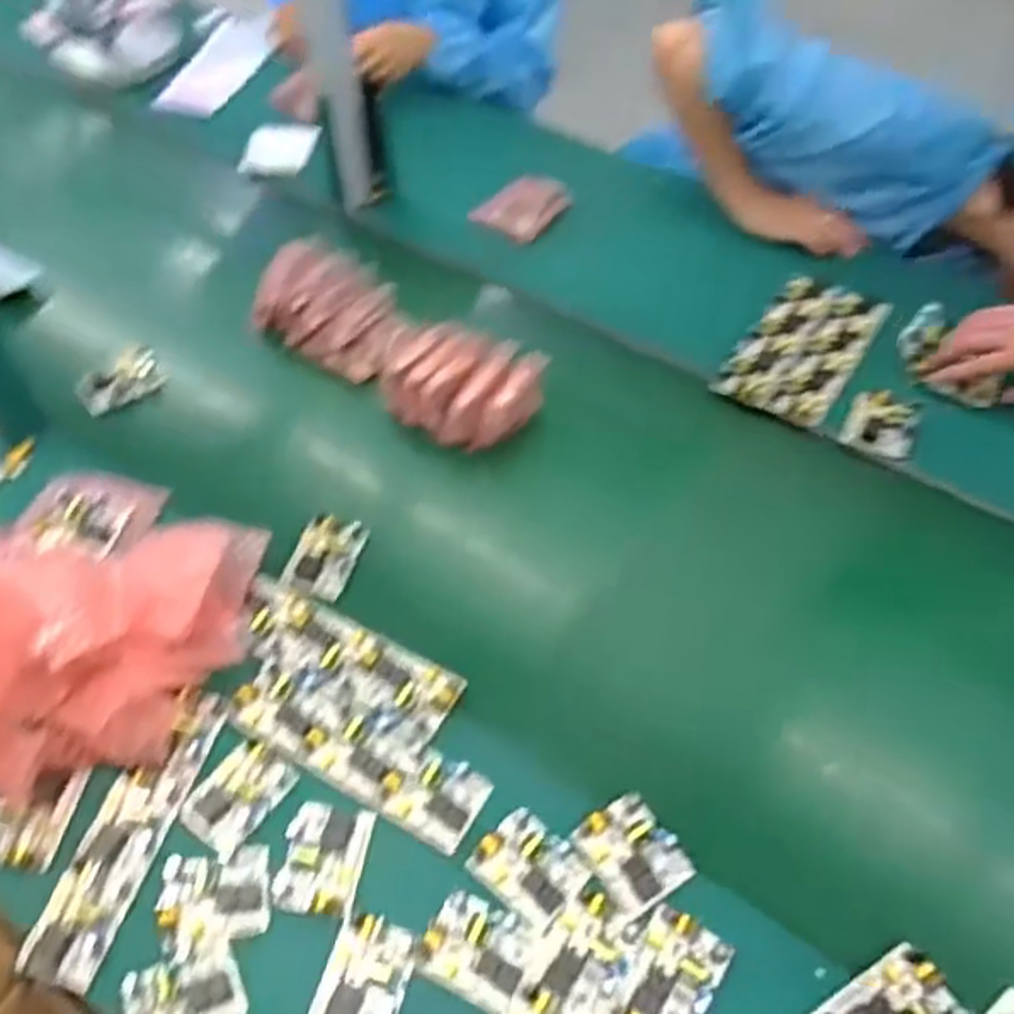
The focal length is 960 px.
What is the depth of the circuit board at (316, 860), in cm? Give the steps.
Endpoints: (331, 805), (303, 915)
Actual span ≈ 9.1 cm
Span in pixels = sqrt((331 - 303)^2 + (915 - 805)^2) = 114 px
Depth = focal length * actual span / span in pixels = 960 * 9.1 / 114 = 76.6 cm
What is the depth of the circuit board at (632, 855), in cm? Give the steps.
Endpoints: (598, 809), (663, 900)
Actual span ≈ 8.8 cm
Span in pixels = sqrt((663 - 598)^2 + (900 - 809)^2) = 112 px
Depth = focal length * actual span / span in pixels = 960 * 8.8 / 112 = 75.4 cm
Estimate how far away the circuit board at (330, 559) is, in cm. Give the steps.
Endpoints: (356, 520), (317, 599)
Actual span ≈ 8.9 cm
Span in pixels = sqrt((356 - 317)^2 + (599 - 520)^2) = 88 px
Depth = focal length * actual span / span in pixels = 960 * 8.9 / 88 = 97.1 cm
